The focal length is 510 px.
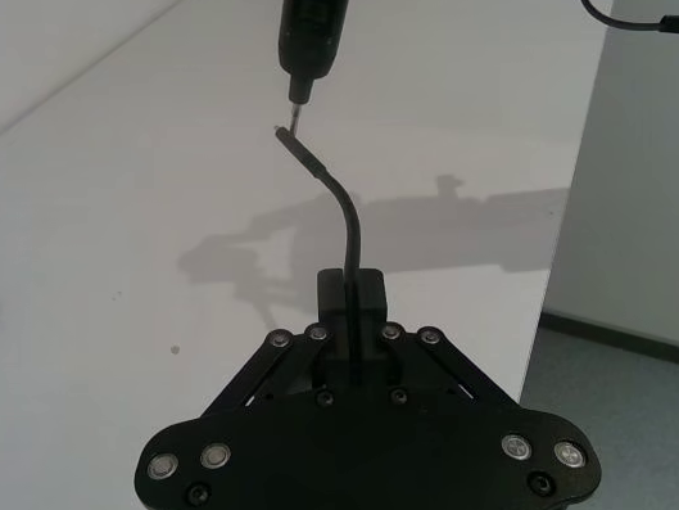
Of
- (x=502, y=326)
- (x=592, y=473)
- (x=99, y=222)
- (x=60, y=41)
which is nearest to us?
(x=592, y=473)

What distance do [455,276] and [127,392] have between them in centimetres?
19.0

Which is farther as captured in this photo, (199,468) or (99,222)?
(99,222)

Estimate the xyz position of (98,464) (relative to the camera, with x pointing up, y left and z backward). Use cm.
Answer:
(-10.5, 12.1, -25.0)

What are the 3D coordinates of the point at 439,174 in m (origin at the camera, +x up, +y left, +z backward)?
(0.054, -0.067, -0.340)

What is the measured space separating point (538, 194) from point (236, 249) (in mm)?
193

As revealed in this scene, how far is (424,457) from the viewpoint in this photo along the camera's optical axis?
10.0 centimetres

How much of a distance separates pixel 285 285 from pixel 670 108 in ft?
2.48

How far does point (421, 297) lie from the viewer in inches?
10.82

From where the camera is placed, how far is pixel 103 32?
57.7 centimetres

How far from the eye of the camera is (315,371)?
14.2 cm

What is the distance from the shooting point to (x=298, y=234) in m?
0.33

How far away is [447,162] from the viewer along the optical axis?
0.35m

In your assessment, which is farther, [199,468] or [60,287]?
[60,287]

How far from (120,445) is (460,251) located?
21.0 cm

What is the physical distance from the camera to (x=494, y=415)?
109mm

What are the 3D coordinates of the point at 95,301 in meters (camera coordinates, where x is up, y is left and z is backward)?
(-0.030, 0.156, -0.321)

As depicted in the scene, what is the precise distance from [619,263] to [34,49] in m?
1.01

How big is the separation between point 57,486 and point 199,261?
147 millimetres

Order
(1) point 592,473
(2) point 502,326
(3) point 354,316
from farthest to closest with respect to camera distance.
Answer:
(2) point 502,326 → (3) point 354,316 → (1) point 592,473

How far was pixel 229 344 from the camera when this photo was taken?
0.931 ft

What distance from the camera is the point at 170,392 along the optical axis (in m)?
0.27

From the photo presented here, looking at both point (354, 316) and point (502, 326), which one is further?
point (502, 326)
